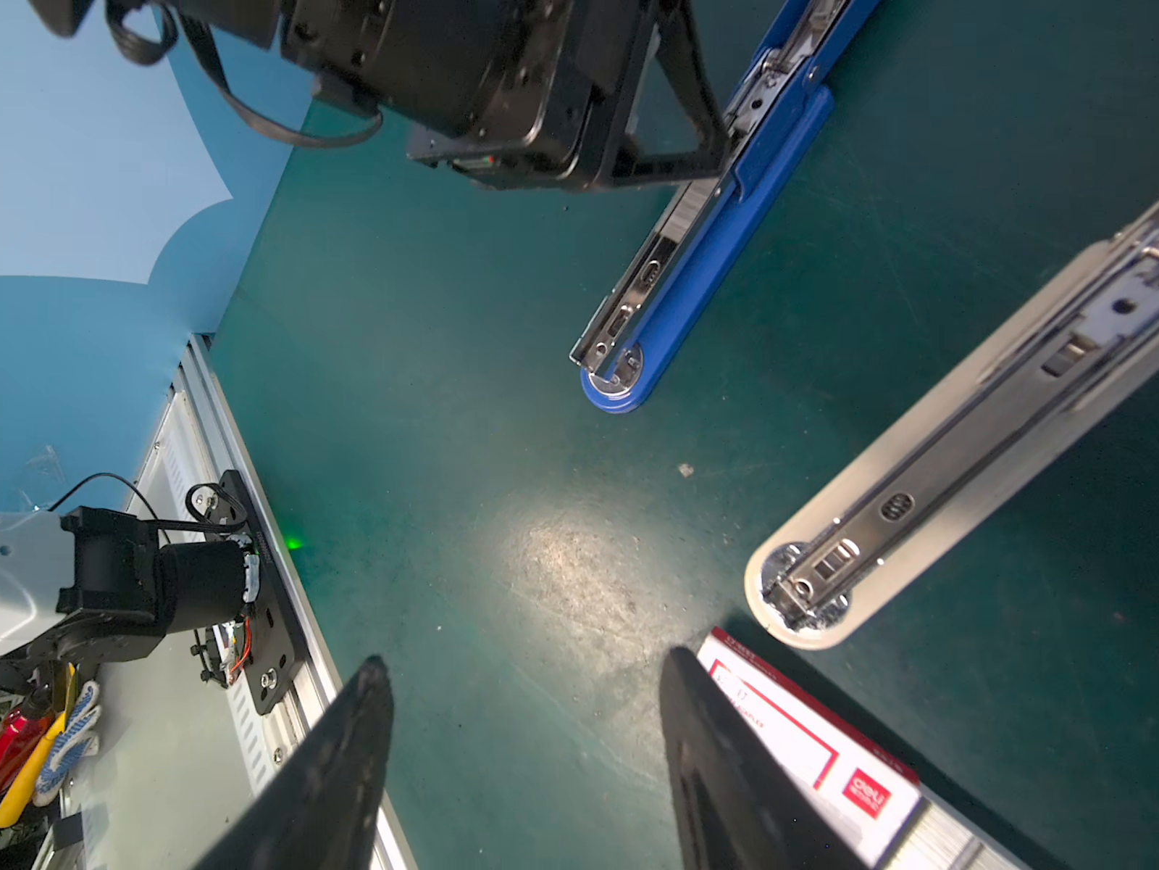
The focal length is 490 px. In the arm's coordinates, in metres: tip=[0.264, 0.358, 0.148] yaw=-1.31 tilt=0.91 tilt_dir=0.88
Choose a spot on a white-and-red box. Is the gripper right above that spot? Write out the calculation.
White-and-red box: at (853, 781)
Going straight down, the gripper lands at: (708, 593)
Error right in the picture ≈ 0.044 m
Error up in the picture ≈ -0.049 m
Picture right, in the arm's axes = (cos(yaw), sin(yaw)) = (cos(-1.31), sin(-1.31)) = (0.258, -0.966)
Picture up, in the arm's axes = (-sin(yaw), cos(yaw)) = (0.966, 0.258)
Move = error right × picture right + error up × picture up = 0.044 × (0.258, -0.966) + (-0.049) × (0.966, 0.258) = (-0.036, -0.055) m
Target = tip + move = (0.264, 0.358) + (-0.036, -0.055) = (0.228, 0.303) m
Length of the move = √((-0.036)² + (-0.055)²) = 0.066 m
Lined up (within 0.02 m)? 0.066 ≥ 0.02, so no
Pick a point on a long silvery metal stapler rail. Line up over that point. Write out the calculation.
Long silvery metal stapler rail: at (993, 400)
Going straight down, the gripper lands at: (708, 593)
Error right in the picture ≈ 0.092 m
Error up in the picture ≈ 0.058 m
Picture right, in the arm's axes = (cos(yaw), sin(yaw)) = (cos(-1.31), sin(-1.31)) = (0.258, -0.966)
Picture up, in the arm's axes = (-sin(yaw), cos(yaw)) = (0.966, 0.258)
Move = error right × picture right + error up × picture up = 0.092 × (0.258, -0.966) + 0.058 × (0.966, 0.258) = (0.080, -0.074) m
Target = tip + move = (0.264, 0.358) + (0.080, -0.074) = (0.344, 0.284) m
Length of the move = √(0.080² + (-0.074)²) = 0.109 m
Already lined up (within 0.02 m)? 0.109 ≥ 0.02, so no
